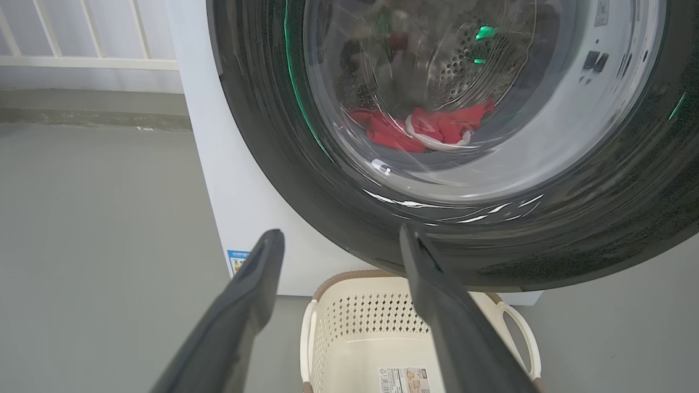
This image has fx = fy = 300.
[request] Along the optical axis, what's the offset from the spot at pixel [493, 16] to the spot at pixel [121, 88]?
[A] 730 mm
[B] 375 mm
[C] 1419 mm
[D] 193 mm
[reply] [A] 730 mm
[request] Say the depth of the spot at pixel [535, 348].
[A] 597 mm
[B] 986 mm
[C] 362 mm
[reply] [C] 362 mm
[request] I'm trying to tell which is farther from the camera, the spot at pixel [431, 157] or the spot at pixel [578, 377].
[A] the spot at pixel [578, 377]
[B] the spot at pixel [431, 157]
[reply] [A] the spot at pixel [578, 377]
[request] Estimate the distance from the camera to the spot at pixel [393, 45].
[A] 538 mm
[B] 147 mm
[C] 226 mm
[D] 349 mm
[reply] [D] 349 mm
